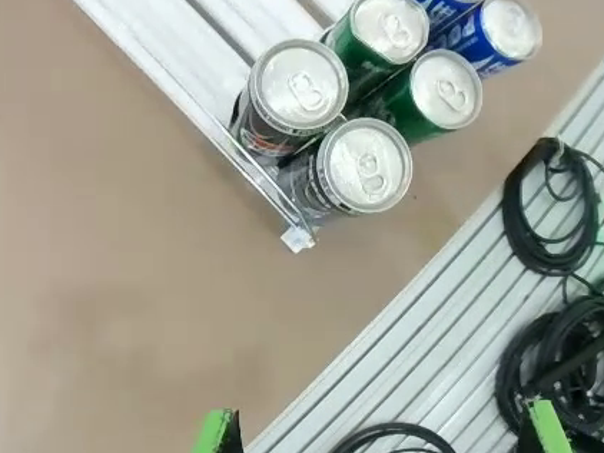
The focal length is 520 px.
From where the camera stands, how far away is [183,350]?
40.2 cm

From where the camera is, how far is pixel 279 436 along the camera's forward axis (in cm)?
56.2

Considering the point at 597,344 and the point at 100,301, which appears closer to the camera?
the point at 100,301

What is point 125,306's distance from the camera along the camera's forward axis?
393 mm

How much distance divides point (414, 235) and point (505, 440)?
383mm

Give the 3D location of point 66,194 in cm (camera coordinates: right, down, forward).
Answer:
(-18.7, -2.7, 38.4)

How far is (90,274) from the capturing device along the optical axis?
0.387 metres

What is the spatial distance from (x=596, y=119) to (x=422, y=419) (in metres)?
0.507

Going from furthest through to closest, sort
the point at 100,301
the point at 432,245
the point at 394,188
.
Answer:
the point at 432,245 > the point at 100,301 > the point at 394,188

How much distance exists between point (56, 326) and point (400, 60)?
1.056ft

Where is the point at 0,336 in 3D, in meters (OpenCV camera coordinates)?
(-0.246, 0.086, 0.367)

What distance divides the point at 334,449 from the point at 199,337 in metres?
0.273

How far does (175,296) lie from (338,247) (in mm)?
141

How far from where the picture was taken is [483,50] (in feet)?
1.082

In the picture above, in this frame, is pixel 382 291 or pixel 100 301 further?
pixel 382 291

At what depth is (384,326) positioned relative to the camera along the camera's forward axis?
1.950ft

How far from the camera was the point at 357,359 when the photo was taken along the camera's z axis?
585mm

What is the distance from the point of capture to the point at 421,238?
45.3 cm

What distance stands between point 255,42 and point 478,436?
1.817ft

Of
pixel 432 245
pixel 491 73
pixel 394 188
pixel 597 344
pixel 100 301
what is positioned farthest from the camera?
pixel 597 344

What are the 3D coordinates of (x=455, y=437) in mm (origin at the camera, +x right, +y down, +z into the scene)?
(202, 273, 618)

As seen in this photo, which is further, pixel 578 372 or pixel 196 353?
pixel 578 372

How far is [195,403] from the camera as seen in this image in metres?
0.403
